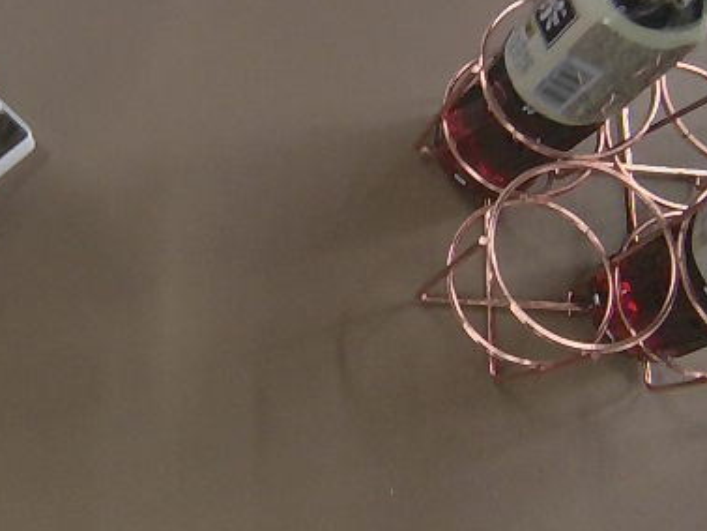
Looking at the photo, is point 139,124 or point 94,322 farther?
point 139,124

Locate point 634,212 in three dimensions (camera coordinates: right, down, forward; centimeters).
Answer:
(16.9, -3.3, 54.1)

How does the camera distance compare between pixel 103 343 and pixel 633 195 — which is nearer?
pixel 103 343

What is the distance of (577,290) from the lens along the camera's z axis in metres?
0.52

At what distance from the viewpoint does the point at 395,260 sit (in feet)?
1.68

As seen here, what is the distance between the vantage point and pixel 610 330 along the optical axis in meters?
0.50

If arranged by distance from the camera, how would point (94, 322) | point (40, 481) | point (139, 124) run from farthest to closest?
point (139, 124) → point (94, 322) → point (40, 481)

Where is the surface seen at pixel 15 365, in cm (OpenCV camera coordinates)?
(-18.3, 5.5, 46.1)

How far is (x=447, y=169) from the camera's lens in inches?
20.67

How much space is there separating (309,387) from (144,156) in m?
0.17

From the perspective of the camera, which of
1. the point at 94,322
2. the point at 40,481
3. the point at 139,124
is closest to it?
the point at 40,481

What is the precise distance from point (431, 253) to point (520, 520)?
0.15 meters

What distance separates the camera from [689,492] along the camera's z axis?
19.44 inches

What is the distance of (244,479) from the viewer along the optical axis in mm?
461

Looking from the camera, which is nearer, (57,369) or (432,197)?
(57,369)

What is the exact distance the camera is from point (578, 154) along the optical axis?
54.5 centimetres

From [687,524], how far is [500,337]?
137 mm

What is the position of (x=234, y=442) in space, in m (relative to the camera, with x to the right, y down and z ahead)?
(-0.064, 0.094, 0.466)

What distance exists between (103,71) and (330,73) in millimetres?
142

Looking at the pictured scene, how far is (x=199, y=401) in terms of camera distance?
0.47 m

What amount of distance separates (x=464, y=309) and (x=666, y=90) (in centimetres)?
20.5

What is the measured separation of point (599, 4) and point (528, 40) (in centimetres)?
5.6

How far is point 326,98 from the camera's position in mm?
540
